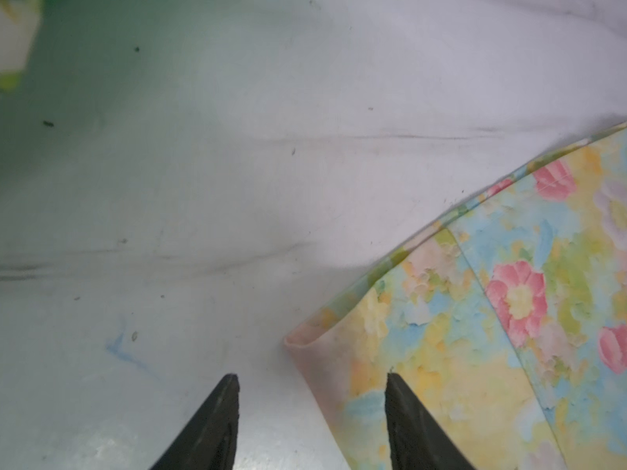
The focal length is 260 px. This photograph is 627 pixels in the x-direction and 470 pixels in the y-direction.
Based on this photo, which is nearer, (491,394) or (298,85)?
(298,85)

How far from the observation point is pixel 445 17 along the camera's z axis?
0.160m

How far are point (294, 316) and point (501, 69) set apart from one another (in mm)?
191

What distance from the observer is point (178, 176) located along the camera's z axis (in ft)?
0.356

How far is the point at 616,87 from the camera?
0.210 metres

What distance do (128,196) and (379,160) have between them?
116 millimetres

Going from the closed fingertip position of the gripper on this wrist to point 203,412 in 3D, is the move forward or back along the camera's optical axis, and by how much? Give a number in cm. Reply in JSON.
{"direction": "back", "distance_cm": 2.2}

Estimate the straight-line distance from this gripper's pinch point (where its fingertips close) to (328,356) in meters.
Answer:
0.032

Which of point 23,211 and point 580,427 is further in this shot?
point 580,427

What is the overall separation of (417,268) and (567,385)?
12.5 centimetres

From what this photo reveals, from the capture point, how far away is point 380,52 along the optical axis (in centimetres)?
14.4

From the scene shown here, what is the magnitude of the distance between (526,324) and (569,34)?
19.8cm

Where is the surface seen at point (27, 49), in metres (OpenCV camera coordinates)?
(-0.105, -0.064, 0.094)

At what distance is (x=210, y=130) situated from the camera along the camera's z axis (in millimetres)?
114

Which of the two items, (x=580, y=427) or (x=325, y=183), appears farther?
(x=580, y=427)

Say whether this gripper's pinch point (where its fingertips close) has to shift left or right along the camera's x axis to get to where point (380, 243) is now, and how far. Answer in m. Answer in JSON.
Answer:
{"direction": "right", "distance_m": 0.038}

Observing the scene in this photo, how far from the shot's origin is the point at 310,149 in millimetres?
128

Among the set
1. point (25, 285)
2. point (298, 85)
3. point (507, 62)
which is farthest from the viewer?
point (507, 62)

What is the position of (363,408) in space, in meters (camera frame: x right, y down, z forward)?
(0.024, 0.078, 0.129)

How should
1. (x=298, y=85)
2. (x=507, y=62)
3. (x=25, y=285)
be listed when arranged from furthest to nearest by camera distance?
(x=507, y=62) → (x=298, y=85) → (x=25, y=285)

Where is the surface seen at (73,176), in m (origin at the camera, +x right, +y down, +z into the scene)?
(-0.091, -0.021, 0.097)

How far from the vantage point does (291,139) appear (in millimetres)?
125

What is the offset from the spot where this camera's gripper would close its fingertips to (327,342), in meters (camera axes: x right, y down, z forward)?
(0.010, -0.004, 0.031)

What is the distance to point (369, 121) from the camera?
0.139 metres

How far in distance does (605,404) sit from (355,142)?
8.88 inches

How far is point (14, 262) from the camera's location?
0.295ft

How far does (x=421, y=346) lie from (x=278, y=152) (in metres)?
0.116
